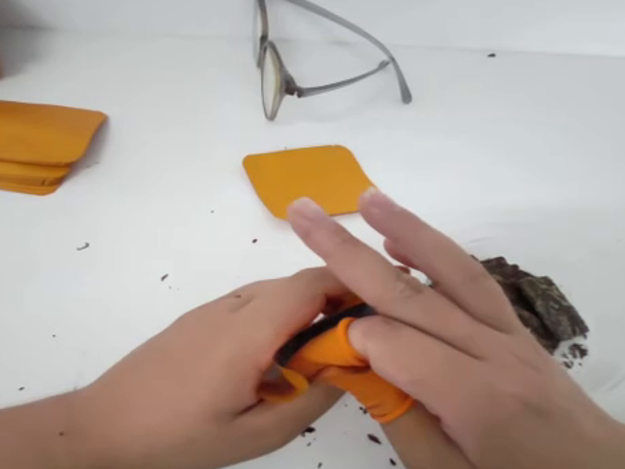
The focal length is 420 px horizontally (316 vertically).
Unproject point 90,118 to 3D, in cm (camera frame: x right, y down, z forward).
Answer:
(-14.0, -9.4, 29.0)

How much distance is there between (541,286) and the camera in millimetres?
248

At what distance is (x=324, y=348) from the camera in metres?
0.13

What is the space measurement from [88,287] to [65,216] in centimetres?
6.1

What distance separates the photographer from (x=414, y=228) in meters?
0.14

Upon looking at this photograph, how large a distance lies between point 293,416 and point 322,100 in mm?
305

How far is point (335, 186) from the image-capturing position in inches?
11.56

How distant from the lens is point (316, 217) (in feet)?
0.44

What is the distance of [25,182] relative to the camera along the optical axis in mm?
256

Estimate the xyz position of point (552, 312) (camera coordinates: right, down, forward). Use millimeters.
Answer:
(135, 58, 236)

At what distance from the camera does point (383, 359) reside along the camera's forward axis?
0.382 ft

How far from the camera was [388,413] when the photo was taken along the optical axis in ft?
0.42

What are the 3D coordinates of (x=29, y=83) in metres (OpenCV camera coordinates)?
(-0.188, -0.129, 0.310)

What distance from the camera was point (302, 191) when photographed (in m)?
0.28
